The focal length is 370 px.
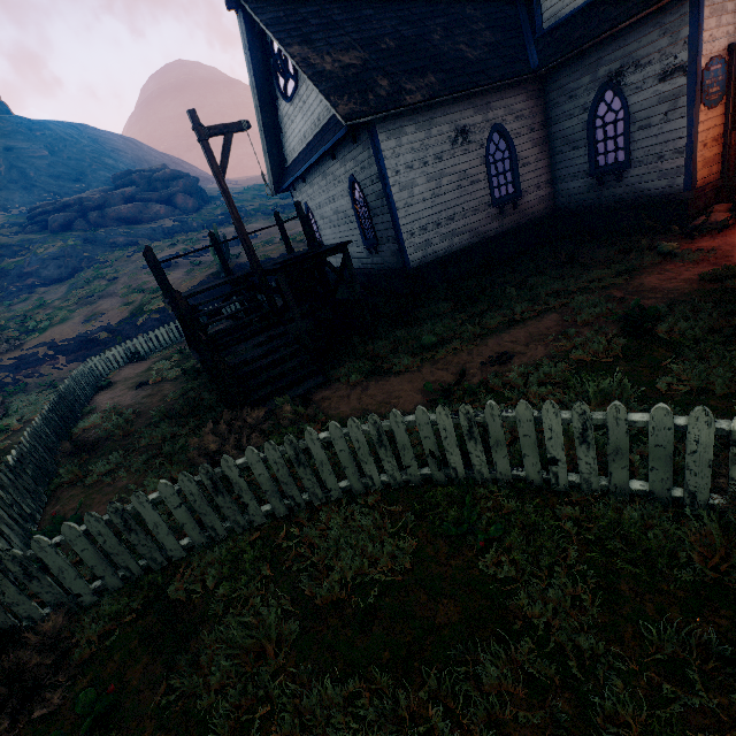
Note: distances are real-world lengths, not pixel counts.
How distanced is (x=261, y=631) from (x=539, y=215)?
1367 centimetres

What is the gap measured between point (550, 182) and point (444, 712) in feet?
46.3

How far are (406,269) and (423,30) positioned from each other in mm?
7241

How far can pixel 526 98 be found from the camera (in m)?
11.1

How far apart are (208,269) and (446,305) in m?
18.3

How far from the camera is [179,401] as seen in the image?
8555mm

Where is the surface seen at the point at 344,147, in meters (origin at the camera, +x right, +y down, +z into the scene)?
(-0.73, -6.78, 11.33)

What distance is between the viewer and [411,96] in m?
9.43

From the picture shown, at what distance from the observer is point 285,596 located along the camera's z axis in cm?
346

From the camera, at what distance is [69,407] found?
34.4 ft

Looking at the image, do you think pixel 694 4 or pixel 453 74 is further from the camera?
pixel 453 74

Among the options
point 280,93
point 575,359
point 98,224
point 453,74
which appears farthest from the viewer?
point 98,224

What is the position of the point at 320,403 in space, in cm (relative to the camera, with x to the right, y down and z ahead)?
(-87, 64, 673)

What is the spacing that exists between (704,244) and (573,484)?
835 centimetres

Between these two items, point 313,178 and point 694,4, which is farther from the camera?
point 313,178

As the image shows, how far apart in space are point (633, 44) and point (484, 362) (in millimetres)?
9258

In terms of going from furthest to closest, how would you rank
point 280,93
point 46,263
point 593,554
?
point 46,263 → point 280,93 → point 593,554

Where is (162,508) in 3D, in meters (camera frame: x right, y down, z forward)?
(-3.02, 2.07, 5.41)

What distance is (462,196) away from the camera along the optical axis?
438 inches

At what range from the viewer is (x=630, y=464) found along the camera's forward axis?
3.59m

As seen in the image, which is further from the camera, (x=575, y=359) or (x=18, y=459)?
(x=18, y=459)

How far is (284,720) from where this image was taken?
2.58m

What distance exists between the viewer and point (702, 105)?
8477 mm
